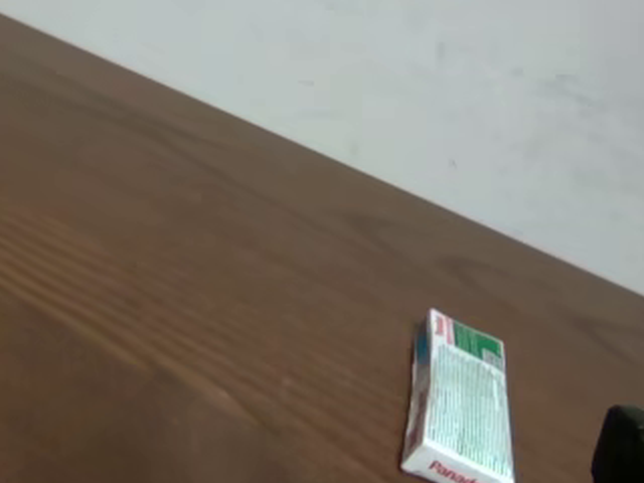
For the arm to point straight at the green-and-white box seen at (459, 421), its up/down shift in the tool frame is 16.7 centimeters down.
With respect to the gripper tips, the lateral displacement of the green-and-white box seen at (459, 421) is 9.6 centimeters to the right.
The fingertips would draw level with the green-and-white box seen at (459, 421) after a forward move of 17.9 centimeters.
